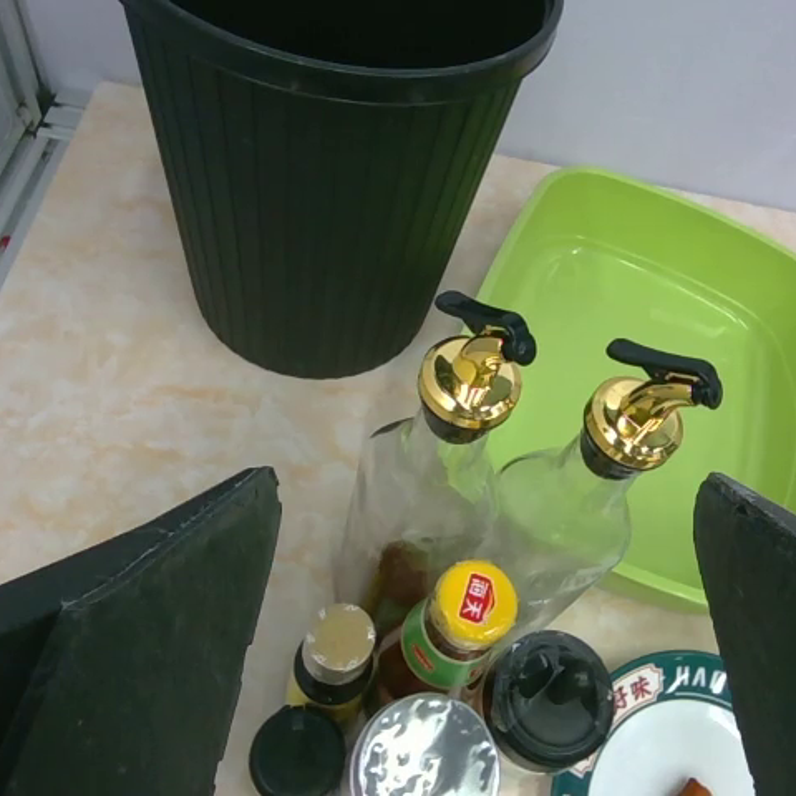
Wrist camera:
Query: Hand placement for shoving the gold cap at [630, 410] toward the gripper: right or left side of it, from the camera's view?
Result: right
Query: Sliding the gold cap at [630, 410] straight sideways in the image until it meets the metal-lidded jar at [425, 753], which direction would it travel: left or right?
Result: left
